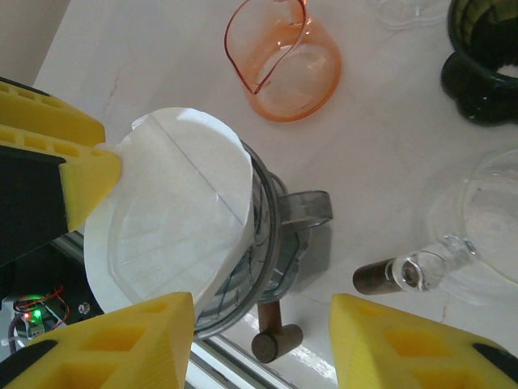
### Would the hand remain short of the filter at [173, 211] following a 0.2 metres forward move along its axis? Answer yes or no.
No

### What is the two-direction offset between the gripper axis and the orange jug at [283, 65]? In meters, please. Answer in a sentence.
Aligning the claw with the orange jug at [283, 65] in the gripper's frame takes 0.024 metres to the right and 0.042 metres up.

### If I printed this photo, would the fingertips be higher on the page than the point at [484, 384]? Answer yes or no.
Yes.

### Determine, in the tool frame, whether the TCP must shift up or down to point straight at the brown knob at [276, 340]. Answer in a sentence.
For pointing at the brown knob at [276, 340], the required vertical shift in the end effector's frame is down.

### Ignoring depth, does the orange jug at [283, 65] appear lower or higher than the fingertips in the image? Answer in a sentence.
In the image, the orange jug at [283, 65] appears higher than the fingertips.

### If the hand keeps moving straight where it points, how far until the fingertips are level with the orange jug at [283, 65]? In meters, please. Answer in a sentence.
Moving straight along its axis, the tool tip reaches the level of the orange jug at [283, 65] after 0.307 metres.

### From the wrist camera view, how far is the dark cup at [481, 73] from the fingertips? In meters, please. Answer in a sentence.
The distance separating the dark cup at [481, 73] from the fingertips is 0.205 metres.

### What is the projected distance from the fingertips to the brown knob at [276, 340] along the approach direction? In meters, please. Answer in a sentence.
The fingertips would come level with the brown knob at [276, 340] after a forward move of 0.077 metres.

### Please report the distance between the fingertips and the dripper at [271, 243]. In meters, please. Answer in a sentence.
Right now, the dripper at [271, 243] is 0.047 metres from the gripper tips.

